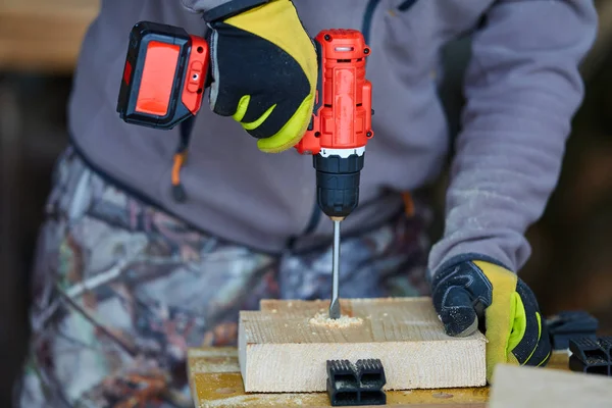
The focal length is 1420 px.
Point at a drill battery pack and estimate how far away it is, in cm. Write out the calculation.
Position in the image: (162, 75)
Edge pixels: (149, 126), (174, 27)
Apparent span = sqrt((174 - 149)^2 + (126 - 27)^2) = 102 px
Real span: about 8.3 cm
Distance = focal length * real span / apparent span = 1420 * 8.3 / 102 = 115.5 cm
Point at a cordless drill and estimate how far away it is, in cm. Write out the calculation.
Position in the image: (325, 136)
Edge pixels: (128, 54), (364, 146)
Apparent span = sqrt((364 - 128)^2 + (146 - 54)^2) = 253 px
Real span: about 21.3 cm
Distance = focal length * real span / apparent span = 1420 * 21.3 / 253 = 119.5 cm
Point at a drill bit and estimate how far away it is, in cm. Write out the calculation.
Position in the image: (335, 272)
Edge pixels: (334, 318), (337, 219)
Apparent span = sqrt((337 - 334)^2 + (318 - 219)^2) = 99 px
Real span: about 8.8 cm
Distance = focal length * real span / apparent span = 1420 * 8.8 / 99 = 126.2 cm
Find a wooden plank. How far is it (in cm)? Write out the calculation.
Position in the image: (365, 335)
Edge pixels: (239, 343), (483, 349)
Apparent span = sqrt((483 - 239)^2 + (349 - 343)^2) = 244 px
Real span: about 21.1 cm
Distance = focal length * real span / apparent span = 1420 * 21.1 / 244 = 122.8 cm
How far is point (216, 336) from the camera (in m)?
1.48
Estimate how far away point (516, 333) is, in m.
1.24
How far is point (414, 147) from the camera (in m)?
1.46
